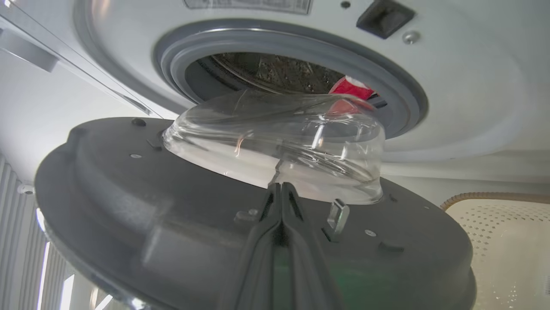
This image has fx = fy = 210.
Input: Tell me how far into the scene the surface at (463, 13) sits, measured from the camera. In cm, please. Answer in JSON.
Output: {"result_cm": 9.3}
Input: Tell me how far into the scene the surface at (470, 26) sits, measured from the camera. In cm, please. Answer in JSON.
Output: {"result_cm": 9.9}
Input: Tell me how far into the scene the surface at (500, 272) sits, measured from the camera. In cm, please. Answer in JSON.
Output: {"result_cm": 34.1}
